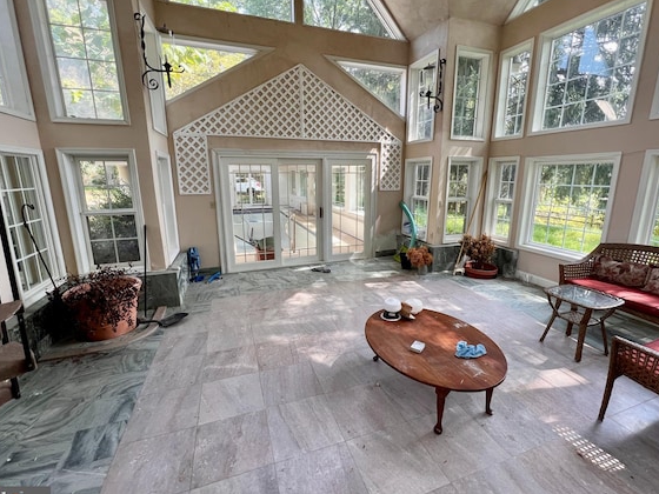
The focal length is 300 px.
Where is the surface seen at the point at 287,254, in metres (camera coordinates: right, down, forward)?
(-0.74, 0.12, 5.47)

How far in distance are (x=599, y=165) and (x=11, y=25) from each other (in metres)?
6.46

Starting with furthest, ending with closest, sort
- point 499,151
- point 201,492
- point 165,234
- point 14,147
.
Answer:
point 499,151 > point 165,234 > point 14,147 > point 201,492

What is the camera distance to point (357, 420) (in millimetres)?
2097

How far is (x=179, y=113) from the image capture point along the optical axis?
4.41 meters

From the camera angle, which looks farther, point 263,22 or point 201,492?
point 263,22

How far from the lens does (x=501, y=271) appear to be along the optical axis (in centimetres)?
497

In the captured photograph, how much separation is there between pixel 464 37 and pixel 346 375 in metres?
5.03

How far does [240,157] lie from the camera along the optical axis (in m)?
4.79

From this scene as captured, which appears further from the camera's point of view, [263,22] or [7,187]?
[263,22]

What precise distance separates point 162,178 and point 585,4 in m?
5.85

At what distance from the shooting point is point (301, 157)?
5.07 m

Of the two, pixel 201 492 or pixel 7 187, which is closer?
pixel 201 492

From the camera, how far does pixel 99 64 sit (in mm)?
3199

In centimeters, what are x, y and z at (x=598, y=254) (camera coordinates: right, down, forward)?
(322, 8, 358)

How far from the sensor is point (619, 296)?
3028 millimetres

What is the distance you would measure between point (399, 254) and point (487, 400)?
3.55 meters

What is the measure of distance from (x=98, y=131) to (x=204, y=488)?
11.4ft

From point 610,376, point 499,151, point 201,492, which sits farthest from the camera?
point 499,151

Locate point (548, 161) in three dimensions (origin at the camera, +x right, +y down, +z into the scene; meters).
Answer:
(3.11, -1.21, 4.20)

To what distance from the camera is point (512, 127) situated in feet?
15.6

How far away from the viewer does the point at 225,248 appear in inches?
199

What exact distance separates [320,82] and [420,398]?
474cm
